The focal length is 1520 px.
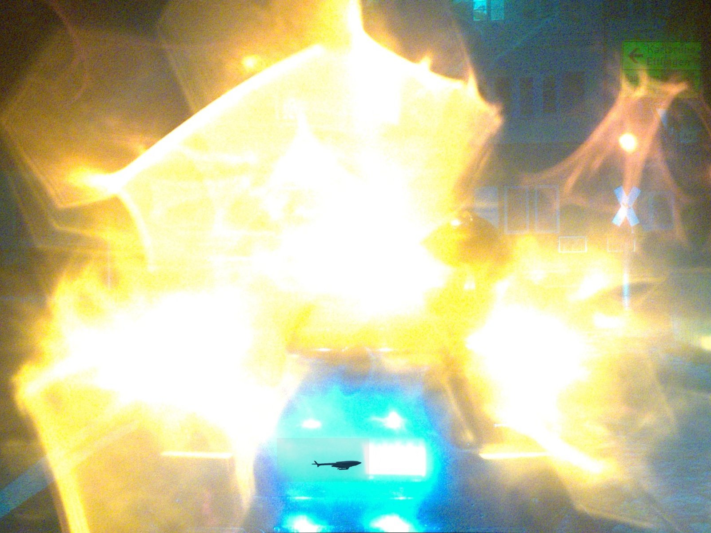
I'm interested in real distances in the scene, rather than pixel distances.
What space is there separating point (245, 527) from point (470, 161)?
147ft

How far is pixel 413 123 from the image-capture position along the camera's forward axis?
50510mm

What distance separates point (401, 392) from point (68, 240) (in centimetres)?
4692

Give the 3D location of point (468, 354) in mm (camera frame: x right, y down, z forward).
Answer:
(427, 332, 5768)

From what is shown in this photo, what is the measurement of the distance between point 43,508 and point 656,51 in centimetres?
2095

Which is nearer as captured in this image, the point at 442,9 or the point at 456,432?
the point at 456,432

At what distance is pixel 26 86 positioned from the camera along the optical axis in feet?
227

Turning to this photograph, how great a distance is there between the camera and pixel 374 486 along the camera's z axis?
5.65 m

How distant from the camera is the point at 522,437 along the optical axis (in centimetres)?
578

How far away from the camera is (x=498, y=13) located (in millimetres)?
49928

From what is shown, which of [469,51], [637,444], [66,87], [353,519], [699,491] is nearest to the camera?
[353,519]

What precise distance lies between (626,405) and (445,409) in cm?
658

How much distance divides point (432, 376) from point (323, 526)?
0.69m

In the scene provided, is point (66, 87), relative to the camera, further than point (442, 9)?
Yes

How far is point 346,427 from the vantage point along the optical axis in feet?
18.7

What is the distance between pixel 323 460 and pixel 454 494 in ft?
1.65

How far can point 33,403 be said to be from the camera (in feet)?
44.4

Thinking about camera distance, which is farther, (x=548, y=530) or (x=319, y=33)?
(x=319, y=33)

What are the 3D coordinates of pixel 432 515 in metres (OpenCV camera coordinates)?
(0.29, 0.92, 5.65)

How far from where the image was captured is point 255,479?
5.71 metres

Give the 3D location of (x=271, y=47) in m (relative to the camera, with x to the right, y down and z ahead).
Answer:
(-2.84, -7.34, 51.38)

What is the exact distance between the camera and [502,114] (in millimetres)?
49802

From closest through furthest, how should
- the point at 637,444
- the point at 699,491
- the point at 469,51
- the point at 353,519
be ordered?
the point at 353,519 < the point at 699,491 < the point at 637,444 < the point at 469,51
